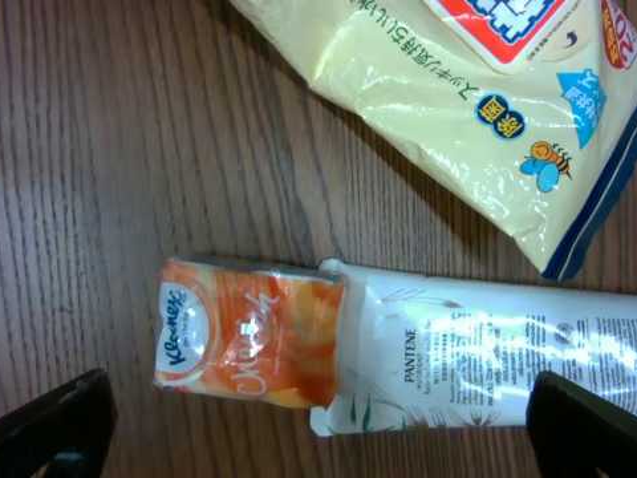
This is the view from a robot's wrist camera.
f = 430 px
1. If a cursor that belongs on the pantene tube sat on the orange kleenex pack instead, which way would it be off, left or right?
left
2. Does hugging the right side of the frame give more or less clearance from the pantene tube than hugging the left side?
less
